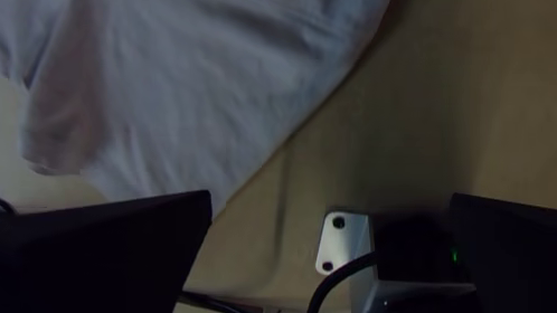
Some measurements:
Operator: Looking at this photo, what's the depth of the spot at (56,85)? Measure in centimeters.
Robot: Approx. 19.4 centimeters
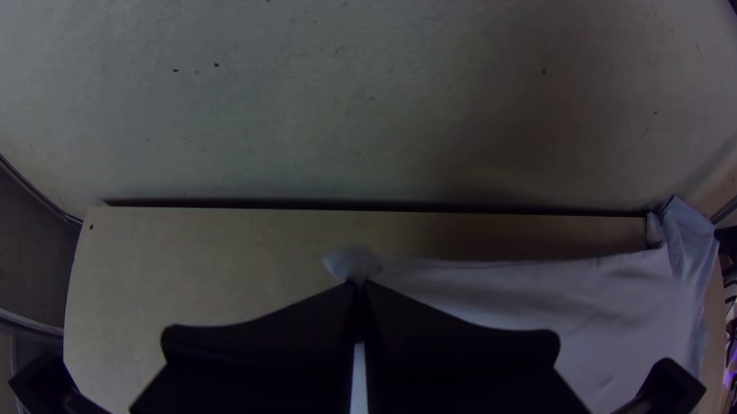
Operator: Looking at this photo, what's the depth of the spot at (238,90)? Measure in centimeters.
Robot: Approx. 15.0 centimeters
